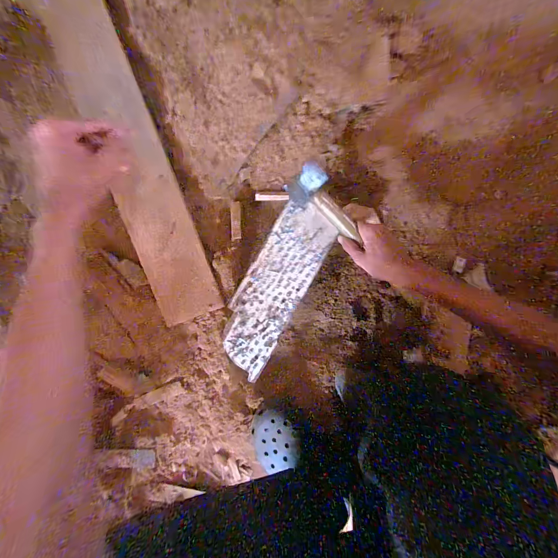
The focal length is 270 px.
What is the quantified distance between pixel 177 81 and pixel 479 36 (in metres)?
0.531

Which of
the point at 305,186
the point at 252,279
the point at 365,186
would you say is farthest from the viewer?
the point at 365,186

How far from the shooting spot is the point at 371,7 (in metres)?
0.517

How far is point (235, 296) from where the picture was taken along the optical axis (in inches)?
20.02

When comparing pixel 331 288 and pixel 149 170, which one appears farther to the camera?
pixel 331 288

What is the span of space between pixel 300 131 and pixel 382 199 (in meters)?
0.213

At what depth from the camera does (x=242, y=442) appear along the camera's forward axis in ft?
1.818

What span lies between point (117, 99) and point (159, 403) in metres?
0.584

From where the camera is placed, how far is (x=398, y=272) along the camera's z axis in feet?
1.845

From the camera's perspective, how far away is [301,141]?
53.7 cm

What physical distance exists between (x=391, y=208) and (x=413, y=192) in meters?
0.048

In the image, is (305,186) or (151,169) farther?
(151,169)

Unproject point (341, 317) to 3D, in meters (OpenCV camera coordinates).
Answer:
(0.134, 0.081, 0.586)

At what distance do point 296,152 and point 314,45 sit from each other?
0.196 meters

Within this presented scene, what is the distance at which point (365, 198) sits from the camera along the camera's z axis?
0.566 metres

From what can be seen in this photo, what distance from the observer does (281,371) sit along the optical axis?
57.0cm

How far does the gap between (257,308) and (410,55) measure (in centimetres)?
54.1

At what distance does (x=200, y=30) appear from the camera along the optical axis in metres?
0.516

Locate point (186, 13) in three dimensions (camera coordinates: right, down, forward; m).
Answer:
(-0.173, -0.494, 0.512)

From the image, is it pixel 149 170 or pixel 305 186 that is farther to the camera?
pixel 149 170

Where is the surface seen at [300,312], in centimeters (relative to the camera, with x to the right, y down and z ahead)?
(4.6, 7.3, 59.8)

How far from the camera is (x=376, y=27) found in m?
0.517

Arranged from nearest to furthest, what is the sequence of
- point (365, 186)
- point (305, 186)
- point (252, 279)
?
point (305, 186) < point (252, 279) < point (365, 186)
